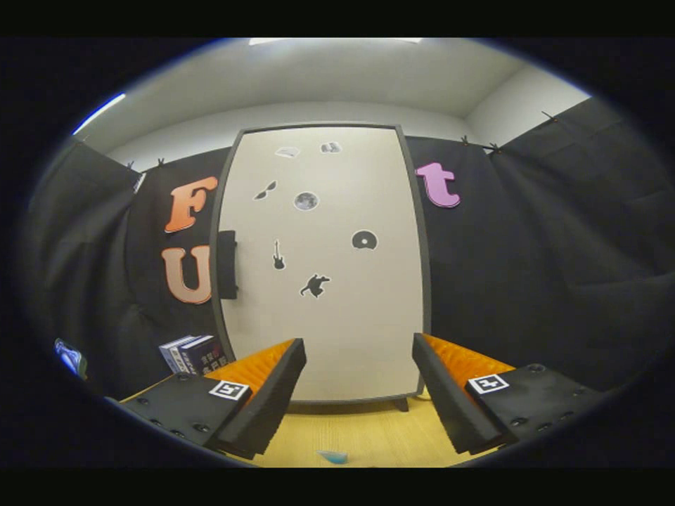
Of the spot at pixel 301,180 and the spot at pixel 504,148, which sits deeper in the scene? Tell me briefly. I'd go with the spot at pixel 504,148.
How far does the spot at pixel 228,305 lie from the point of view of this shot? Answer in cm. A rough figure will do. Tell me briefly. Depth: 39 cm.
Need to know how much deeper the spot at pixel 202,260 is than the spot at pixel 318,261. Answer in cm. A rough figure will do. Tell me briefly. By about 48 cm.
